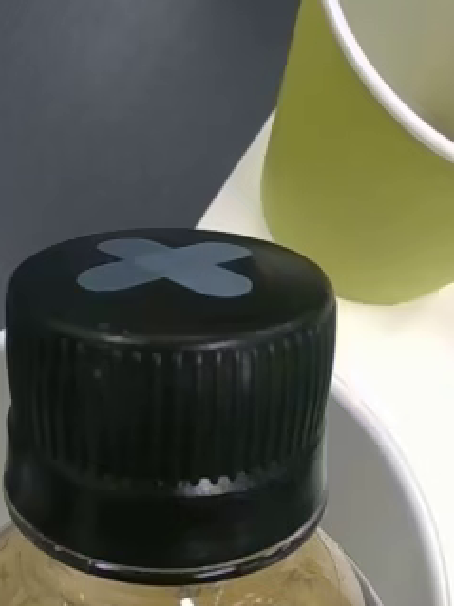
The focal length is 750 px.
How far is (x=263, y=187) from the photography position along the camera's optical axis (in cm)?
51.9

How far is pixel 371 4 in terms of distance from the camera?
0.455 meters

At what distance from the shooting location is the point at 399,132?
0.983ft

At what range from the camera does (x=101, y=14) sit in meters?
1.399

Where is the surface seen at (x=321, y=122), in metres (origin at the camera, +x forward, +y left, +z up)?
(0.359, -0.042, 0.081)

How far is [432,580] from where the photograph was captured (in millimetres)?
248

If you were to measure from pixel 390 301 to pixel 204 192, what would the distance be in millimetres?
860

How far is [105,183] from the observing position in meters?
1.315

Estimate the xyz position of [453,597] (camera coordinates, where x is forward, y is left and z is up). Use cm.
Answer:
(47.2, -14.6, -19.0)

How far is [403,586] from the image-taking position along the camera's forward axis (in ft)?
0.855

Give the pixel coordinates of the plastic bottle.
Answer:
(168, 589)

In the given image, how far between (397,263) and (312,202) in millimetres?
57

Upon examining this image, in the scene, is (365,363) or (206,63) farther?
(206,63)

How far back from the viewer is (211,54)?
1.402 meters

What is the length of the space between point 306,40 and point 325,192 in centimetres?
8.0

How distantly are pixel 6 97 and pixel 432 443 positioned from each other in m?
1.085
